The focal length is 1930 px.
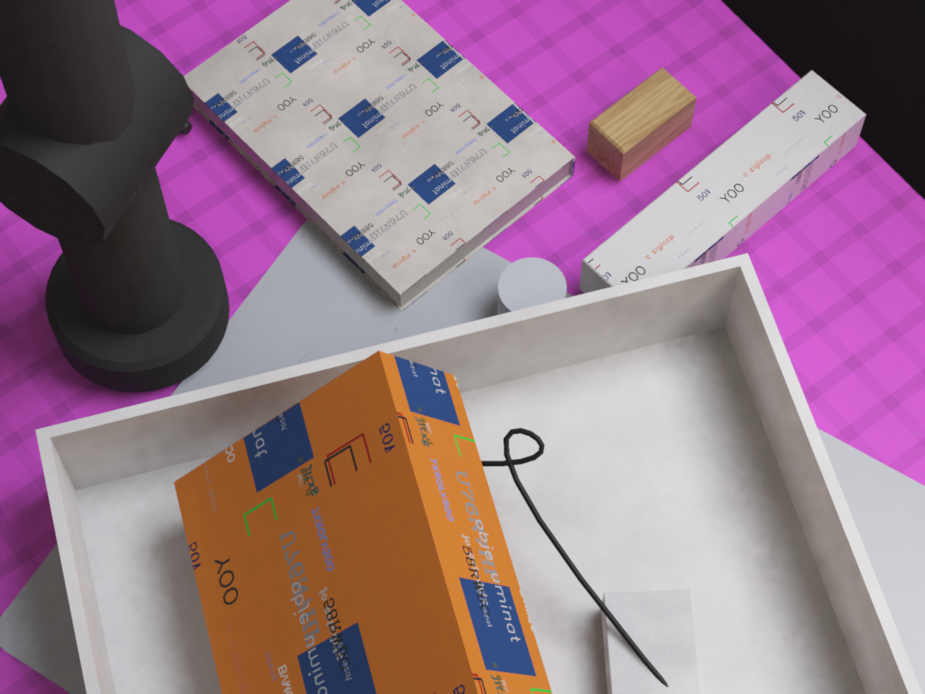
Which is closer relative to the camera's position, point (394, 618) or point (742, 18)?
point (394, 618)

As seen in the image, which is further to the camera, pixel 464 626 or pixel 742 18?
pixel 742 18

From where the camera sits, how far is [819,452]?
3.346 feet

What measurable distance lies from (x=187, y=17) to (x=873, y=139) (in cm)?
53.1

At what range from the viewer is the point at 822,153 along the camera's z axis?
3.786ft

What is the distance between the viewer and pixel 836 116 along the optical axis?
116.3 cm

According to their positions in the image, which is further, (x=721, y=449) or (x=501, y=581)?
(x=721, y=449)

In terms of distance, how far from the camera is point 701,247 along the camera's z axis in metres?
1.122

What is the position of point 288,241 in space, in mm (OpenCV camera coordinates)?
(-105, -64, 1168)

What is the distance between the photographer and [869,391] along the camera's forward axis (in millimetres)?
1120

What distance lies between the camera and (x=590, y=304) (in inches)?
41.86

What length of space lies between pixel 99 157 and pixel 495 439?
11.68 inches

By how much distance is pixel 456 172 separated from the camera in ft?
3.816

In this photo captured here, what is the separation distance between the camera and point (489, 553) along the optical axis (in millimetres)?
957

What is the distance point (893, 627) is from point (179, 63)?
0.570 meters

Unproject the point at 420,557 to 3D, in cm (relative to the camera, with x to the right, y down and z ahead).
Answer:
(-2.0, 10.1, 92.6)

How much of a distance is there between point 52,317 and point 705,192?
386 mm
